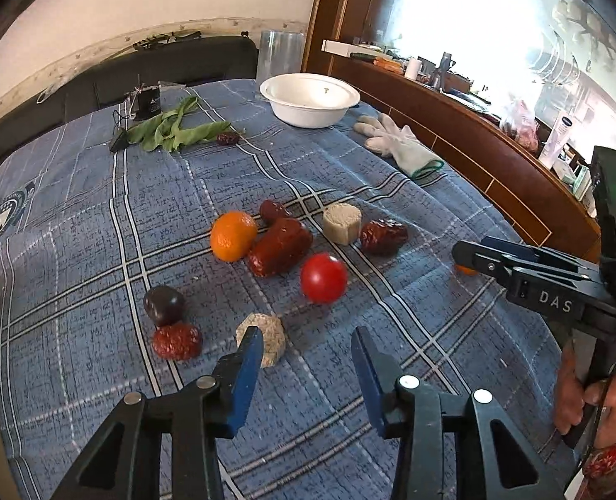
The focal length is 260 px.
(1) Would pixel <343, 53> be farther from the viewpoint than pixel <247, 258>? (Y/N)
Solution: Y.
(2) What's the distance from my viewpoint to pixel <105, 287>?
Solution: 14.0cm.
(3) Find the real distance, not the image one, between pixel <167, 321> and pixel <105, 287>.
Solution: 7.0cm.
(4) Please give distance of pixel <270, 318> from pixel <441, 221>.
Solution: 19.9cm.
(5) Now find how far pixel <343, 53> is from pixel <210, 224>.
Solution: 94.0cm.
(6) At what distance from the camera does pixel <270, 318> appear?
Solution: 13.5cm.
